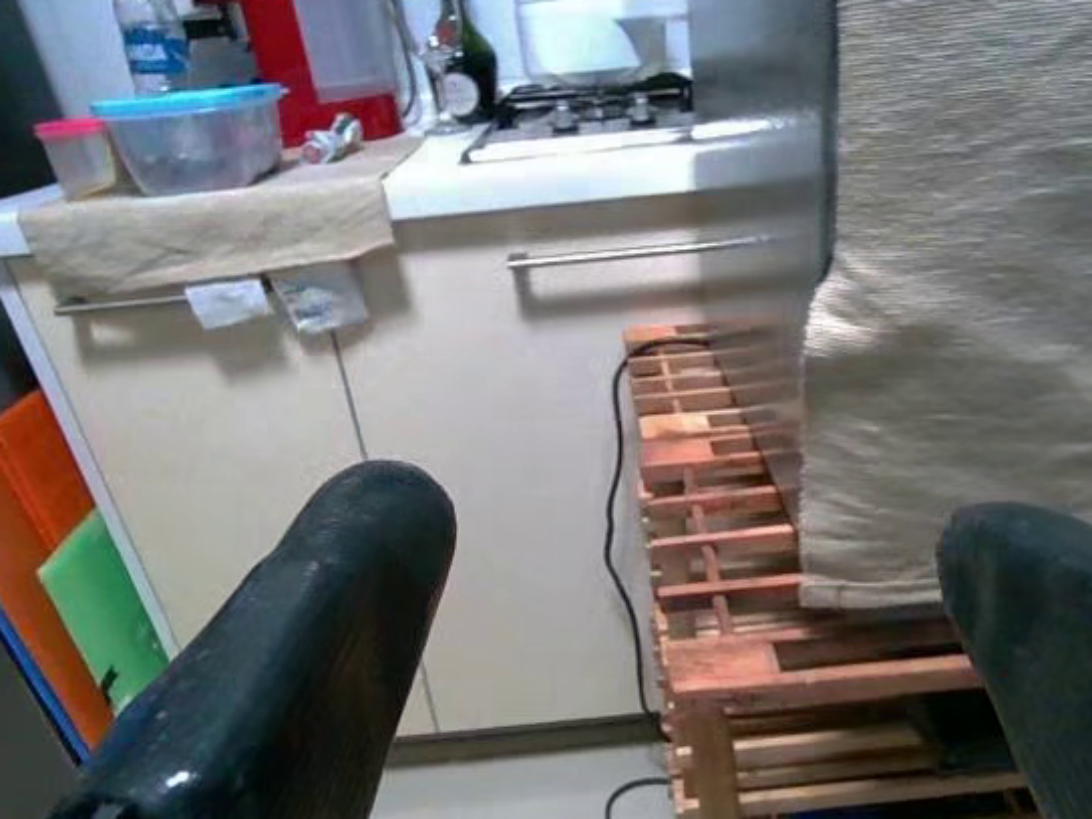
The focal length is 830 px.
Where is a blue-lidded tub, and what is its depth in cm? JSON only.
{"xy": [190, 135], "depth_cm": 71.9}
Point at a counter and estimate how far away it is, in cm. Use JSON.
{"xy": [445, 184], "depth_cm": 74.2}
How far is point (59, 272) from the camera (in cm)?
75.7
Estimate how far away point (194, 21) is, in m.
1.00
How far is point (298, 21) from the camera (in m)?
0.97
